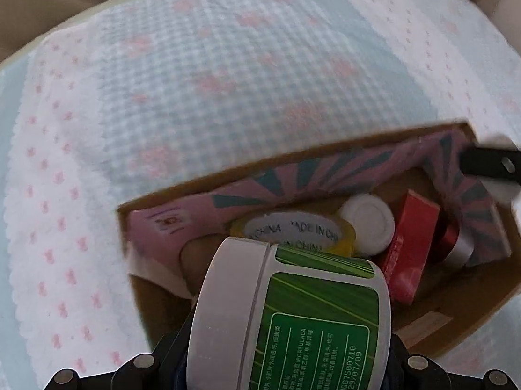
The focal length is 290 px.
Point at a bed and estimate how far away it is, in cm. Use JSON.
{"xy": [48, 182], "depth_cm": 25.4}
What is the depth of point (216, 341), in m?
0.070
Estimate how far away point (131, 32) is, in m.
0.311
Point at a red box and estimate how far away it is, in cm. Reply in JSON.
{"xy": [411, 247], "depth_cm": 24.4}
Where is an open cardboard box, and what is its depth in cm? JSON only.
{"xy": [488, 308], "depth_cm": 18.4}
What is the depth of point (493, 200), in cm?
21.8
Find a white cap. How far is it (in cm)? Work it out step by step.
Location: (369, 221)
Opposite edges: (356, 195), (383, 251)
Apparent span = √((383 − 356)² + (251 − 195)²) = 62 px
True span ≈ 5.5 cm
Depth = focal length × true span / apparent span = 290 × 5.5 / 62 = 25.7 cm
